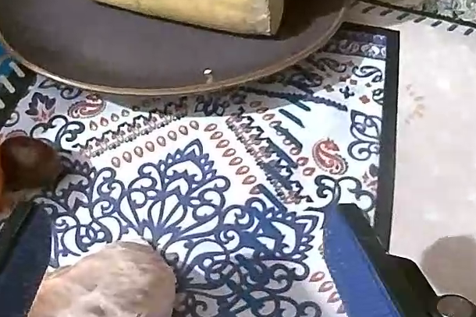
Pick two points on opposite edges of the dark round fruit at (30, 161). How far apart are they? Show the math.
Real size ≈ 2.1 cm
Endpoints: (27, 136), (35, 188)
Apparent size = √((35 − 27)² + (188 − 136)²) = 53 px
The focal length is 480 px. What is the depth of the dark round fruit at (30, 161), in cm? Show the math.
Distance = focal length × real size ÷ apparent size = 480 × 2.1 ÷ 53 = 19.0 cm
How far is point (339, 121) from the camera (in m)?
0.20
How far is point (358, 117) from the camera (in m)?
0.20
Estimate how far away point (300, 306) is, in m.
0.14
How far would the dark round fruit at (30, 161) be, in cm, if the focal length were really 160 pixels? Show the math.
Distance = focal length × real size ÷ apparent size = 160 × 2.1 ÷ 53 = 6.3 cm
